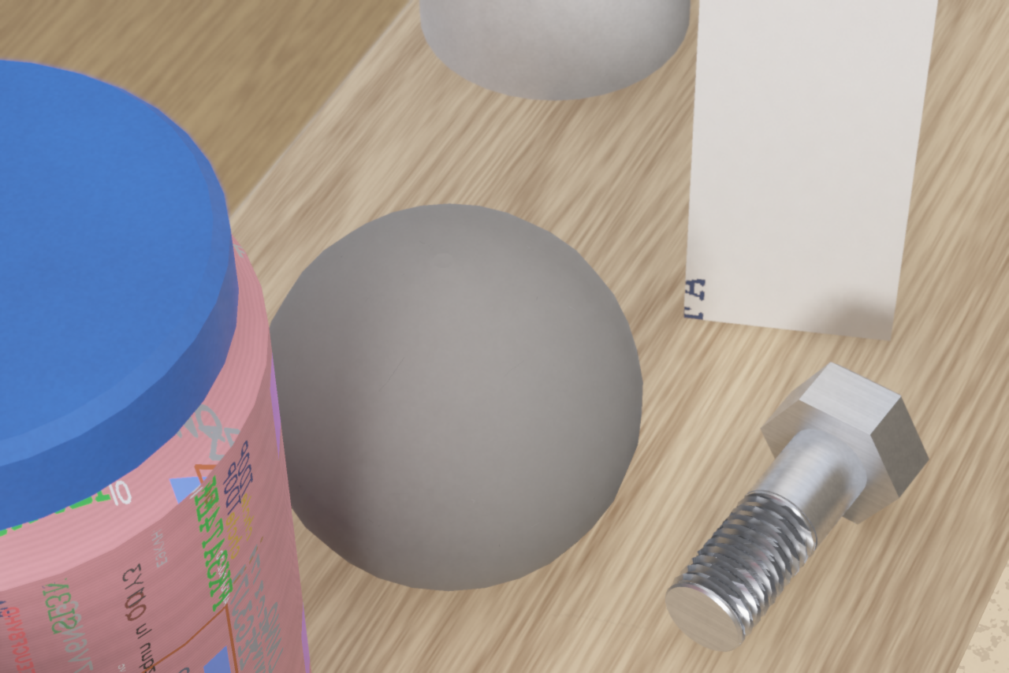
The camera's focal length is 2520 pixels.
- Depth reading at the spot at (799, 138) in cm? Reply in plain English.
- Estimated at 45.4cm.
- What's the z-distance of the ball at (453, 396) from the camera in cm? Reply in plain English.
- The depth is 40.3cm.
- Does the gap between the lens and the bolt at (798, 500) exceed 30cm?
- yes
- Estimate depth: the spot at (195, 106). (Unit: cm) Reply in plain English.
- Approximately 164.4cm.
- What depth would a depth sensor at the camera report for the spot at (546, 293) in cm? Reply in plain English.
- The spot at (546, 293) sits about 41.3cm away.
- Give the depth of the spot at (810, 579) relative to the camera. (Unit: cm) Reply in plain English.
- I'd estimate 45.0cm.
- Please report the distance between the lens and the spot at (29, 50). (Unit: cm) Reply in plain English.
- Estimated at 168.5cm.
